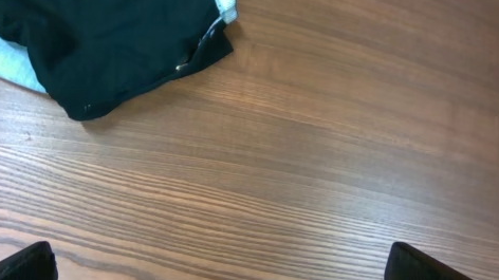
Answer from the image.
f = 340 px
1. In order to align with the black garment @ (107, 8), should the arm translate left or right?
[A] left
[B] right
A
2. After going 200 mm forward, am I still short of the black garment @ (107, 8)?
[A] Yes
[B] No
A
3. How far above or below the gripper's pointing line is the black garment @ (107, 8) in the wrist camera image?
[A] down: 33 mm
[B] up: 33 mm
B
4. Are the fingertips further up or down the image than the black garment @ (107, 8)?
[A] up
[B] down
B
